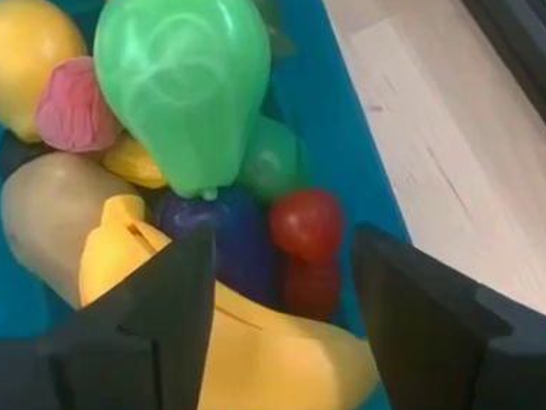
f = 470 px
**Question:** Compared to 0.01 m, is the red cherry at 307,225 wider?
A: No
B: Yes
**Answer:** B

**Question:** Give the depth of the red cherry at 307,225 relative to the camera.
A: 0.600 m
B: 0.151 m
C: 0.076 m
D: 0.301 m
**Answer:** B

